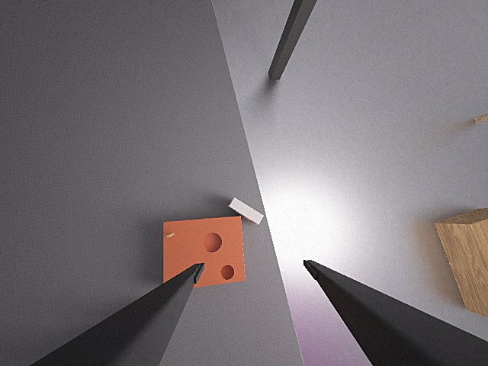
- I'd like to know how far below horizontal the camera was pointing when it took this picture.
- 77°
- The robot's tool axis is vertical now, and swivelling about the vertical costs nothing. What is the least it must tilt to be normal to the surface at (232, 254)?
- 0°
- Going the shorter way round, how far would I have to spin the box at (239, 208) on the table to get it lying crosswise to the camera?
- 31°
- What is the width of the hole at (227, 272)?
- 34 mm
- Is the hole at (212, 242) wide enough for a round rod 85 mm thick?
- no
